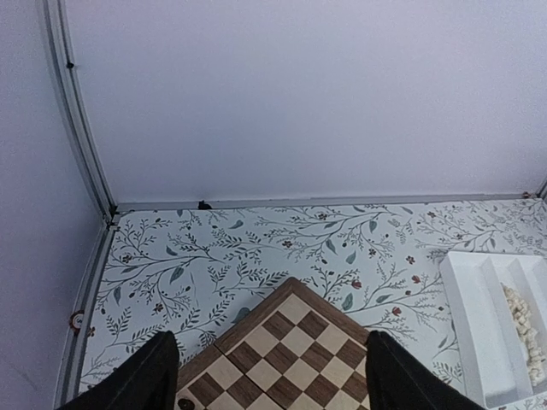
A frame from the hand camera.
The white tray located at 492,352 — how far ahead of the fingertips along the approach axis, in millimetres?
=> 124 mm from the fingertips.
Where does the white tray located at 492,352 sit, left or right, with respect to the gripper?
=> Pretty sure it's right.
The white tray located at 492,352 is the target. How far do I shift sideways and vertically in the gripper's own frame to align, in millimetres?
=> It's 338 mm to the right and 257 mm down in the gripper's frame.
